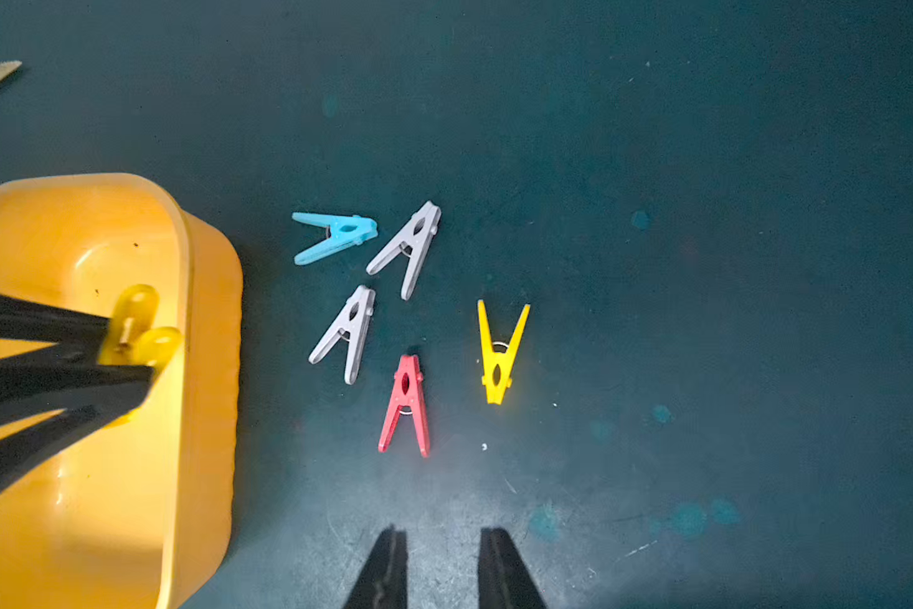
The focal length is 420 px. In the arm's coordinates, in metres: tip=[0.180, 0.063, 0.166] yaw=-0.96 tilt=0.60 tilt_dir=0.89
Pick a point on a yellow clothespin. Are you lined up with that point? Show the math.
Yellow clothespin: at (497, 361)
Going straight down, the gripper lands at: (480, 447)
Gap right in the picture ≈ 0.011 m
Gap up in the picture ≈ 0.049 m
Picture right, in the arm's axes = (cos(yaw), sin(yaw)) = (cos(-0.96), sin(-0.96)) = (0.574, -0.819)
Picture up, in the arm's axes = (-sin(yaw), cos(yaw)) = (0.819, 0.574)
Move = gap right · picture right + gap up · picture up = 0.011 · (0.574, -0.819) + 0.049 · (0.819, 0.574) = (0.046, 0.019) m
Goal = tip + move = (0.180, 0.063) + (0.046, 0.019) = (0.226, 0.082) m
Distance to move = √(0.046² + 0.019²) = 0.050 m
Lined up (within 0.02 m)? 0.050 ≥ 0.02, so no
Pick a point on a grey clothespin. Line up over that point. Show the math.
Grey clothespin: at (410, 242)
Going straight down, the gripper lands at: (480, 447)
Gap right in the picture ≈ -0.043 m
Gap up in the picture ≈ 0.119 m
Picture right, in the arm's axes = (cos(yaw), sin(yaw)) = (cos(-0.96), sin(-0.96)) = (0.574, -0.819)
Picture up, in the arm's axes = (-sin(yaw), cos(yaw)) = (0.819, 0.574)
Move = gap right · picture right + gap up · picture up = -0.043 · (0.574, -0.819) + 0.119 · (0.819, 0.574) = (0.073, 0.104) m
Goal = tip + move = (0.180, 0.063) + (0.073, 0.104) = (0.253, 0.167) m
Distance to move = √(0.073² + 0.104²) = 0.127 m
Lined up to begin with (within 0.02 m)? 0.127 ≥ 0.02, so no
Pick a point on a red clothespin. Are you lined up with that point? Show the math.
Red clothespin: at (405, 395)
Going straight down, the gripper lands at: (480, 447)
Gap right in the picture ≈ -0.044 m
Gap up in the picture ≈ 0.030 m
Picture right, in the arm's axes = (cos(yaw), sin(yaw)) = (cos(-0.96), sin(-0.96)) = (0.574, -0.819)
Picture up, in the arm's axes = (-sin(yaw), cos(yaw)) = (0.819, 0.574)
Move = gap right · picture right + gap up · picture up = -0.044 · (0.574, -0.819) + 0.030 · (0.819, 0.574) = (-0.001, 0.053) m
Goal = tip + move = (0.180, 0.063) + (-0.001, 0.053) = (0.179, 0.116) m
Distance to move = √((-0.001)² + 0.053²) = 0.053 m
Lined up (within 0.02 m)? 0.053 ≥ 0.02, so no
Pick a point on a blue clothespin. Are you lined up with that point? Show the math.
Blue clothespin: at (352, 229)
Going straight down, the gripper lands at: (480, 447)
Gap right in the picture ≈ -0.082 m
Gap up in the picture ≈ 0.130 m
Picture right, in the arm's axes = (cos(yaw), sin(yaw)) = (cos(-0.96), sin(-0.96)) = (0.574, -0.819)
Picture up, in the arm's axes = (-sin(yaw), cos(yaw)) = (0.819, 0.574)
Move = gap right · picture right + gap up · picture up = -0.082 · (0.574, -0.819) + 0.130 · (0.819, 0.574) = (0.059, 0.142) m
Goal = tip + move = (0.180, 0.063) + (0.059, 0.142) = (0.239, 0.205) m
Distance to move = √(0.059² + 0.142²) = 0.154 m
Lined up (within 0.02 m)? 0.154 ≥ 0.02, so no
